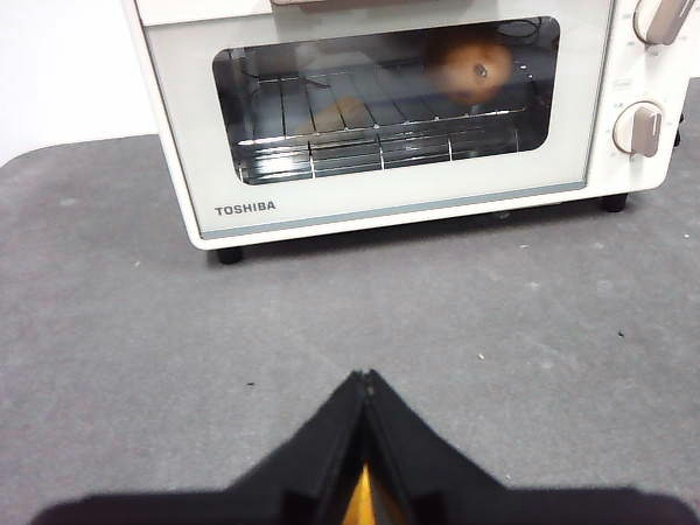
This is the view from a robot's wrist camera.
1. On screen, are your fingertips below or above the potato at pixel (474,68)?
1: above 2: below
2
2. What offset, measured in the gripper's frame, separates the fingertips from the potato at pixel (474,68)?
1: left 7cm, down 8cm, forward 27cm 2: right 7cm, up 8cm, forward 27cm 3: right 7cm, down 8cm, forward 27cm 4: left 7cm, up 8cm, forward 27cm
2
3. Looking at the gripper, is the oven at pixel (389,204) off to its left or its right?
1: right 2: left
1
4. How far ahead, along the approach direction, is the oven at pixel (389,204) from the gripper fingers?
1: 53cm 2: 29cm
2
